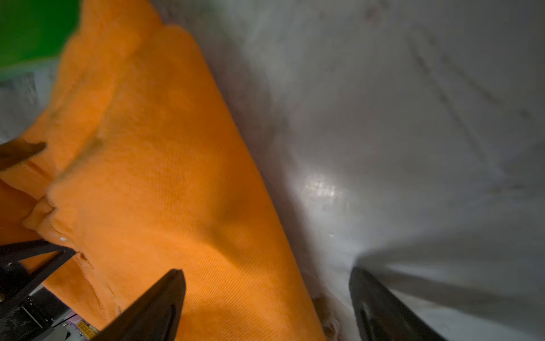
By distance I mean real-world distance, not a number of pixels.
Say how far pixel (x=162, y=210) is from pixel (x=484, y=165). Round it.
approximately 0.13 m

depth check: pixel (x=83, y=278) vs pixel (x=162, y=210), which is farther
pixel (x=83, y=278)

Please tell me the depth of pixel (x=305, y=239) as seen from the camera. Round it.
approximately 0.10 m

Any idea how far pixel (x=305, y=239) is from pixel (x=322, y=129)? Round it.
approximately 0.06 m

